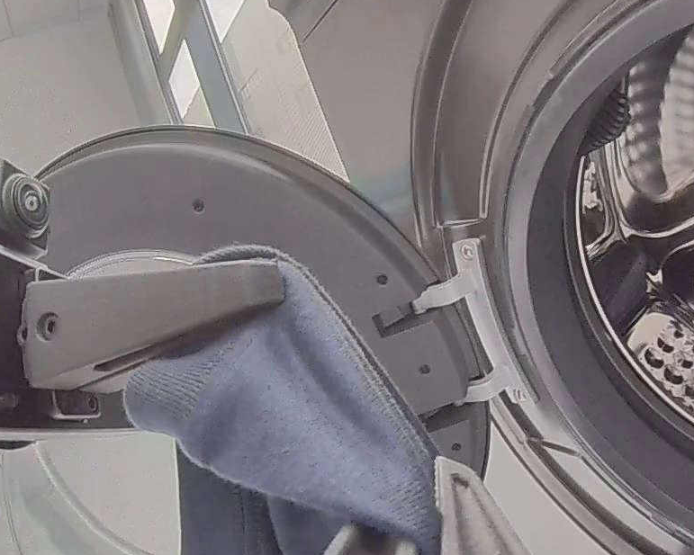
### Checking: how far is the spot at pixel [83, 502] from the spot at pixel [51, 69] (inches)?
about 167.3in

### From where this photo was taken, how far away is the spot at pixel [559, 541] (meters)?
about 0.351m

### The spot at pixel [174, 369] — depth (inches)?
about 4.5in

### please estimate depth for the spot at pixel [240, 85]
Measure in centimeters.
about 245.7cm

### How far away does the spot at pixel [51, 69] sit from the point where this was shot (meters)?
about 3.423m

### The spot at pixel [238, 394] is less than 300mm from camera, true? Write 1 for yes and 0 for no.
1

